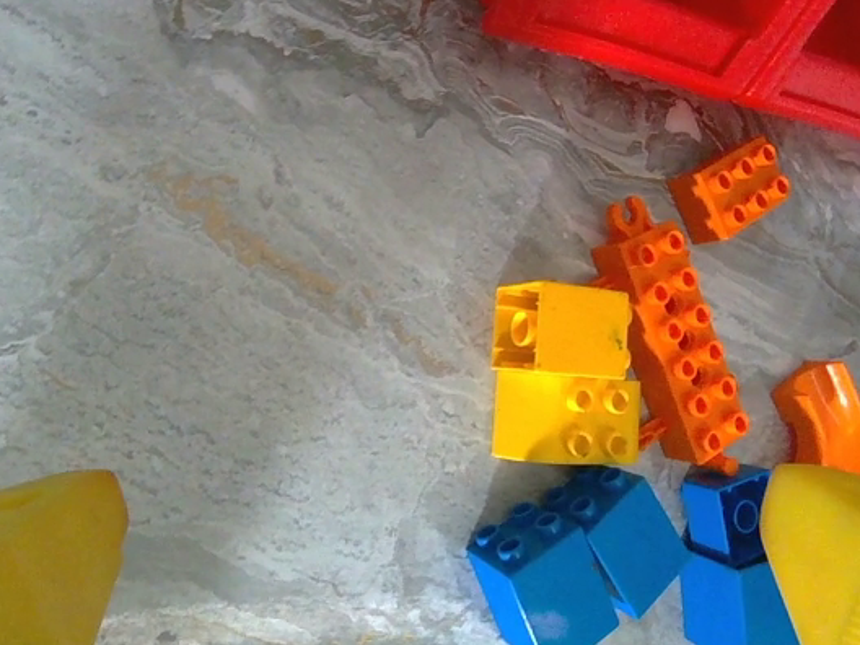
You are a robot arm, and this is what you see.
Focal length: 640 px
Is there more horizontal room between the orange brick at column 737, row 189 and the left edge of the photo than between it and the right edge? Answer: yes
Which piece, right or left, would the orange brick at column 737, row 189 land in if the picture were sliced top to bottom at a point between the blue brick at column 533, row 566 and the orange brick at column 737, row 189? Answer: right
